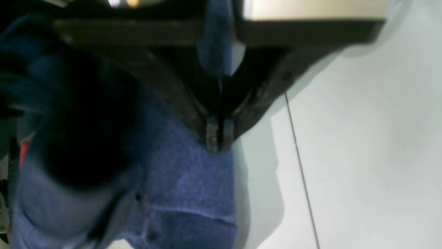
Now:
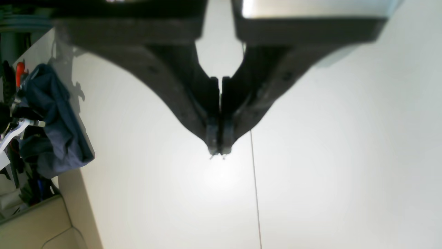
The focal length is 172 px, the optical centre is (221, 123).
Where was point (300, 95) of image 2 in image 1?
[421, 215]
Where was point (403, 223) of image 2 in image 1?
out of view
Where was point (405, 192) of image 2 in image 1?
out of view
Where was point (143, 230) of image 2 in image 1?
out of view
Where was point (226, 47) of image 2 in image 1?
[266, 131]
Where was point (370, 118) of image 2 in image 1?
out of view
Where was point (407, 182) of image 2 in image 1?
out of view
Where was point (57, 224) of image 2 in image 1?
out of view
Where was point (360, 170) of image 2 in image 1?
out of view
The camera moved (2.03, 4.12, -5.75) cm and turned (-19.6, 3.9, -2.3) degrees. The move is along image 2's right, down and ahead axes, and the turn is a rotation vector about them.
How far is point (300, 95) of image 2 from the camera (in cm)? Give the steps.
Same point in image 1: (421, 215)
Lens distortion: small
Without the rotation = (421, 215) rotated by (19.6, -3.9, 2.3) degrees = (374, 151)
Parallax in x = 374 - 300 = 74 px
Pixels from centre = 374 - 221 = 153 px
Depth = (focal length × move right - pixels from centre × move ahead) / parallax = (172 × 2.03 - 153 × (-5.75)) / 74 = (349.16 - (-879.75)) / 74 = 1228.91 / 74 = 16.6 cm
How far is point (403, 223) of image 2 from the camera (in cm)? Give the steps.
Same point in image 1: out of view, so can't triangulate
Depth by eye ≈ 14.5 cm
